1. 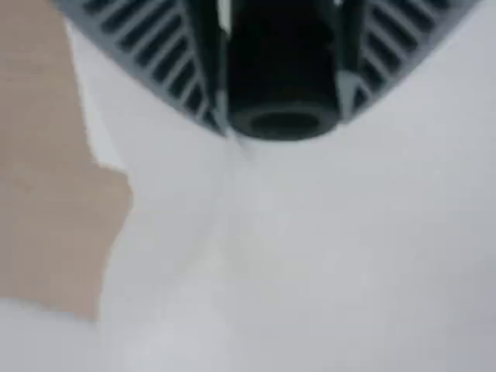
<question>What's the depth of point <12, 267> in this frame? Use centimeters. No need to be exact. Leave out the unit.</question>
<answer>27</answer>
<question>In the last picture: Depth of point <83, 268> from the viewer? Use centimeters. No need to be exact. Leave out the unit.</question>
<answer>27</answer>
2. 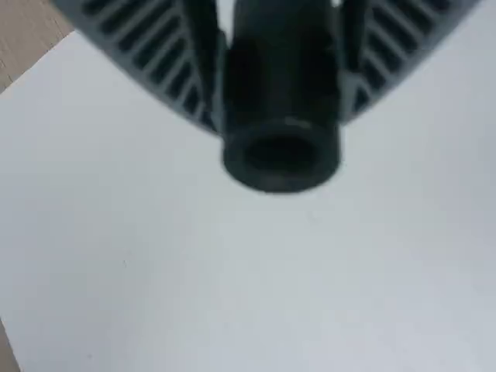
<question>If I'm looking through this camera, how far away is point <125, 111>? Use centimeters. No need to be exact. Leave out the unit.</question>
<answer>26</answer>
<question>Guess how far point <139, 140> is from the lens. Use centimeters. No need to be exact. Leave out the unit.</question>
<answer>27</answer>
